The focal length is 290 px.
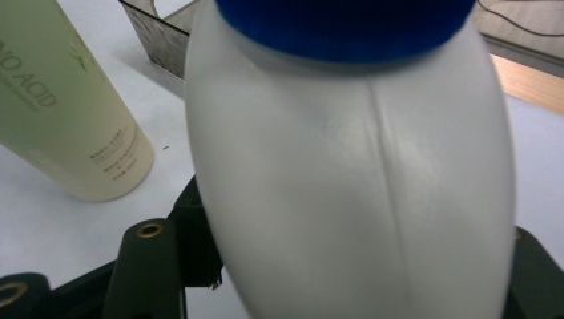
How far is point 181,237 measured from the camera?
0.076 m

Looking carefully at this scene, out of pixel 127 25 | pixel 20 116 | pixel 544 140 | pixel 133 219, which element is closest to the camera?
pixel 20 116

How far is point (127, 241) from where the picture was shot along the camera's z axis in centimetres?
6.6

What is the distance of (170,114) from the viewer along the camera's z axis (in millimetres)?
303

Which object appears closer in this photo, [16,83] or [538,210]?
[16,83]

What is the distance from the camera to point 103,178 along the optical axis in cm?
22.4

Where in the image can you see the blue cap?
(351, 28)

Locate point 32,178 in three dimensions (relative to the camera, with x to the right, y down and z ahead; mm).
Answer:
(-229, 18, 264)

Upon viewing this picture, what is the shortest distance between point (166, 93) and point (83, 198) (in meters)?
0.137

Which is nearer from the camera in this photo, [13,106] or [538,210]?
[13,106]

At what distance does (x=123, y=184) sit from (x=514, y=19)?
1953 millimetres

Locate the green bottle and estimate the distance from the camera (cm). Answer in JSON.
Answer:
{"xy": [68, 100], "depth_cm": 17.0}

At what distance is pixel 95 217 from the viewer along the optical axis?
0.796ft

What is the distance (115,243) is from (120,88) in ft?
0.601

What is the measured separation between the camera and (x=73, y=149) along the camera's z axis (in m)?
0.192

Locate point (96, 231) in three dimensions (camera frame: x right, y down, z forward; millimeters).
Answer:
(-152, 60, 236)

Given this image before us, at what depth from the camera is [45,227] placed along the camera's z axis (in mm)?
238

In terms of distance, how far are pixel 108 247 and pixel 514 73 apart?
486 mm

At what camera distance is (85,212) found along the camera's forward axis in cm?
24.6
